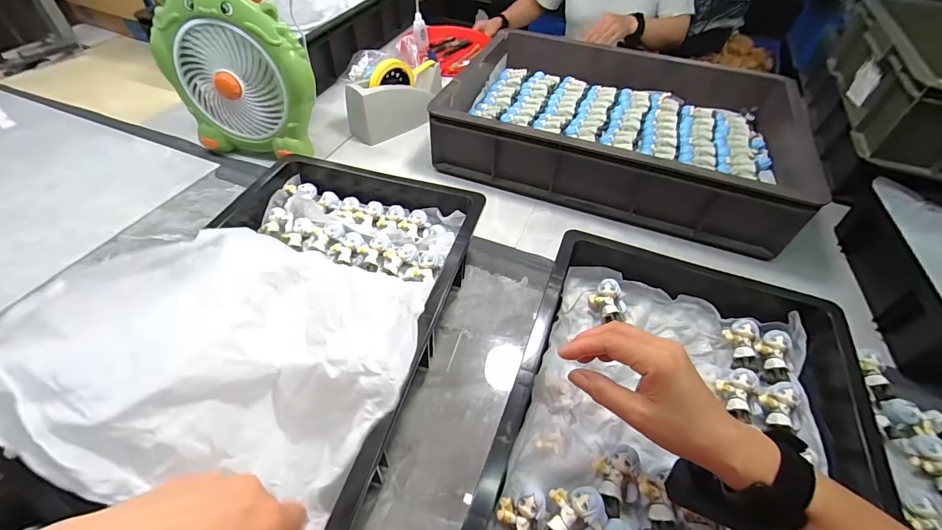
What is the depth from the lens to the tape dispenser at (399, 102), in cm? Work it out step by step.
Edges: (344, 89), (441, 89)
Actual size across the view ≈ 18.4 cm
Size in pixels = 441 - 344 = 97 px
Focal length ≈ 400 px
Depth = focal length · actual size / size in pixels = 400 · 18.4 / 97 = 75.9 cm
